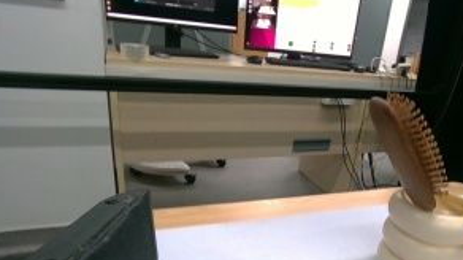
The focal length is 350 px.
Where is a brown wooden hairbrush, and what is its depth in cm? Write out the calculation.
Position in the image: (405, 132)
Edge pixels: (391, 159), (433, 139)
Size in the image = √((433 - 391)² + (159 - 139)²) = 47 px
Physical size ≈ 4.4 cm
Distance = focal length · physical size / size in the image = 350 · 4.4 / 47 = 32.8 cm
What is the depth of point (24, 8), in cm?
111.9
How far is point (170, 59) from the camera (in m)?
1.416
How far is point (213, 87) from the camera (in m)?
1.121
